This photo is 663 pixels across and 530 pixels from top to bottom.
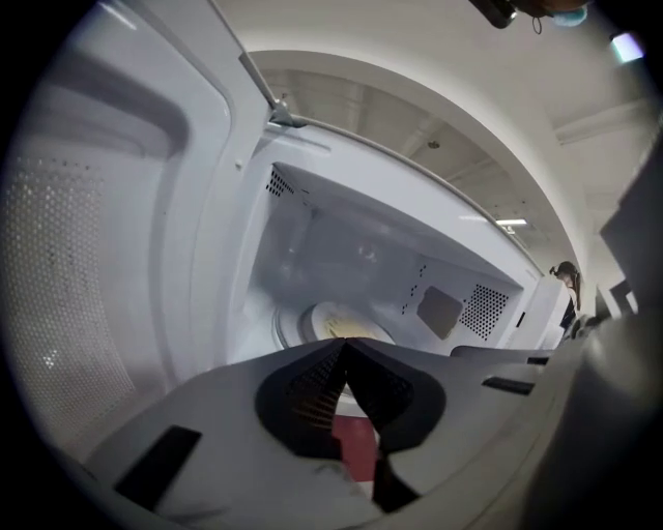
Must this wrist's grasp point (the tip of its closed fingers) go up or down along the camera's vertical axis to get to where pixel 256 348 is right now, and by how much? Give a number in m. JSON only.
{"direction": "down", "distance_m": 0.041}

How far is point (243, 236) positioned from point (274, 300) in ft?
0.565

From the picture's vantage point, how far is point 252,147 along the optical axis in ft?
0.214

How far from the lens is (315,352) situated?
0.080m

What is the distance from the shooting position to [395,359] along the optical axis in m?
0.068

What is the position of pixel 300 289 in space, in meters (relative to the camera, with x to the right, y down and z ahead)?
(-0.085, 0.063, 0.330)

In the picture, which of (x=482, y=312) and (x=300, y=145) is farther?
(x=482, y=312)

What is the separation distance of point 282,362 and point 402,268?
14.09 inches

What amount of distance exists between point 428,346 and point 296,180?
12.31 inches

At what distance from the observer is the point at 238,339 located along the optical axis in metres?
0.132

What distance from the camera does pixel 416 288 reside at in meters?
0.343

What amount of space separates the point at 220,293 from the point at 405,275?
378 millimetres

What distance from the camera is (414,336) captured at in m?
0.278

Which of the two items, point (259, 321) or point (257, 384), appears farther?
point (259, 321)

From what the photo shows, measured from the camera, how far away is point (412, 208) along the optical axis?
96mm

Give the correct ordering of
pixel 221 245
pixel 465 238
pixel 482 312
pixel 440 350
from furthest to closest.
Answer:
pixel 440 350 > pixel 482 312 > pixel 465 238 > pixel 221 245

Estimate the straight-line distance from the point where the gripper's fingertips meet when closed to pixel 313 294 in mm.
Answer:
241

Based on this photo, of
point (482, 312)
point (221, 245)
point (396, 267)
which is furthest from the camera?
point (396, 267)

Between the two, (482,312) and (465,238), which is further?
(482,312)

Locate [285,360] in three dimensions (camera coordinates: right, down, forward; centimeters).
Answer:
(-2.7, 5.1, 6.8)

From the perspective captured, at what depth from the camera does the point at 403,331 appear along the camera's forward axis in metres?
0.307

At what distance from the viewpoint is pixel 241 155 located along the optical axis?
6.2 centimetres

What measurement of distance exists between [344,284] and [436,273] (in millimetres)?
207

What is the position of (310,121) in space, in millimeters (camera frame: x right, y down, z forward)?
(-19, -89, 79)

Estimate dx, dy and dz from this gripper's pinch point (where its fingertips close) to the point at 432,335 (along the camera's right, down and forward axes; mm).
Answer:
(155, 80, 127)

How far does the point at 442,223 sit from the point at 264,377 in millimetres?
138

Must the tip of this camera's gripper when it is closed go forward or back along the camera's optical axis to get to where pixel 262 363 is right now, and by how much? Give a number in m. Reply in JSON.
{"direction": "back", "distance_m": 0.047}
